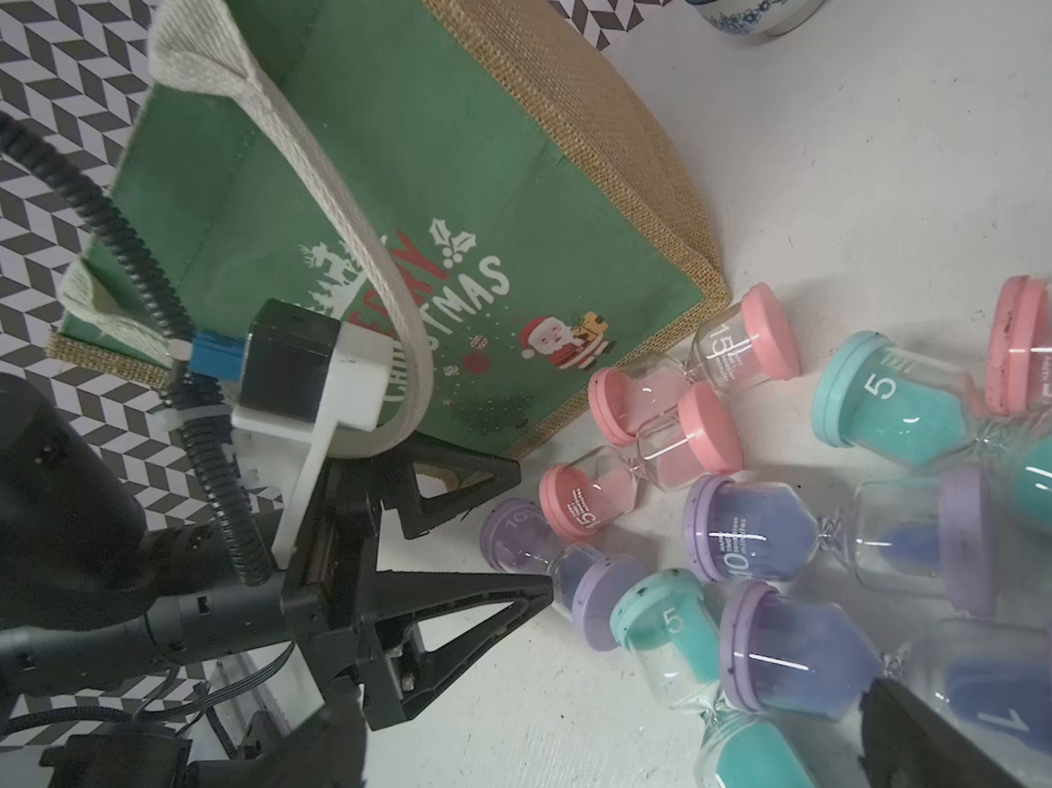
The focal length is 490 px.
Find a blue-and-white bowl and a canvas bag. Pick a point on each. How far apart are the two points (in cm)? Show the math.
Blue-and-white bowl: at (734, 9), depth ≈ 34.1 cm
Canvas bag: at (509, 165), depth ≈ 21.4 cm
Gap across the image ≈ 21.6 cm
Depth gap = 34.1 - 21.4 = 12.7 cm
Distance = √(gap across the image² + depth gap²) = √(21.6² + 12.7²) = 25.1 cm
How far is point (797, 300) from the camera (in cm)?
25.7
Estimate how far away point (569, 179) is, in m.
0.223
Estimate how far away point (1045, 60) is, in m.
0.223
